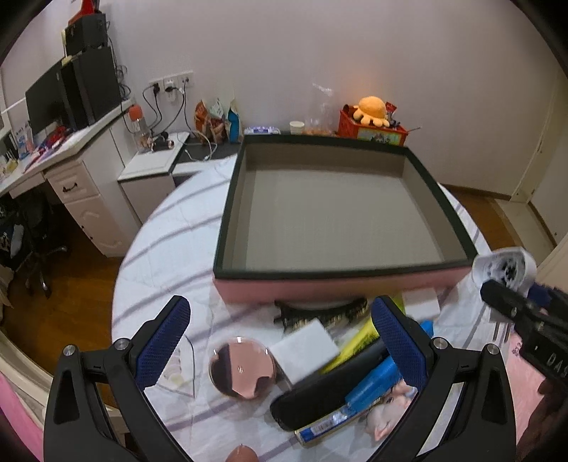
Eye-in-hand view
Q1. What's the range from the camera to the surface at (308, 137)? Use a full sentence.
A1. The distance between the camera and the surface at (308, 137) comes out to 12.3 inches.

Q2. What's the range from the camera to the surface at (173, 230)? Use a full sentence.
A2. The distance between the camera and the surface at (173, 230) comes out to 10.2 inches.

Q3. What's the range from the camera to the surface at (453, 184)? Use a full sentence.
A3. The distance between the camera and the surface at (453, 184) comes out to 57.8 inches.

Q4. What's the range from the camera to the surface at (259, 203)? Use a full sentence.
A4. The distance between the camera and the surface at (259, 203) comes out to 11.4 inches.

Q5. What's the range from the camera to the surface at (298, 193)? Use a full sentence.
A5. The distance between the camera and the surface at (298, 193) comes out to 11.9 inches.

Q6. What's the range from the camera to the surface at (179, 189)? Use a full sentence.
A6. The distance between the camera and the surface at (179, 189) comes out to 12.4 inches.

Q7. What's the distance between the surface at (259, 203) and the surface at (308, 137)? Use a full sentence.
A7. As the crow flies, the surface at (259, 203) to the surface at (308, 137) is 5.2 inches.

